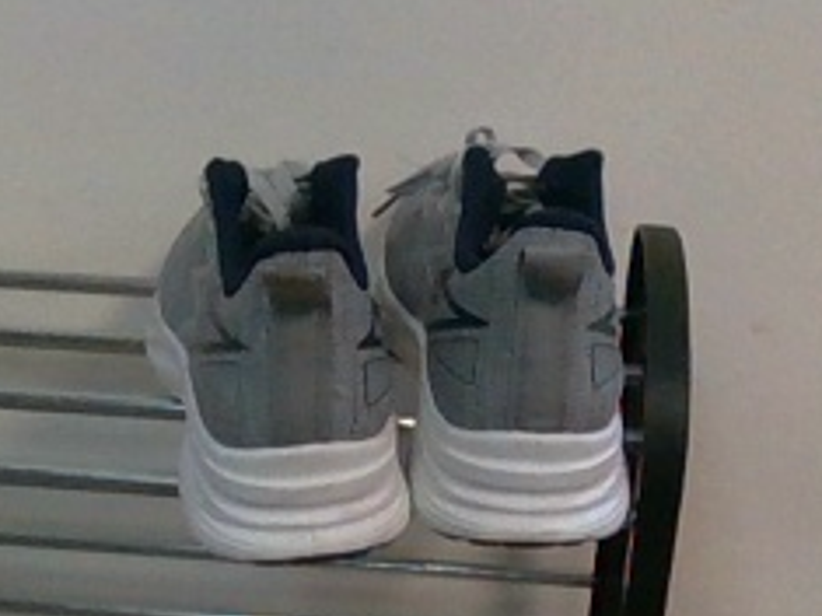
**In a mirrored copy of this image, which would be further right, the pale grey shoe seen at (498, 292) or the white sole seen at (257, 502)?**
The white sole.

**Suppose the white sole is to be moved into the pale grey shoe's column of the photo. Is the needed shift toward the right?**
Yes.

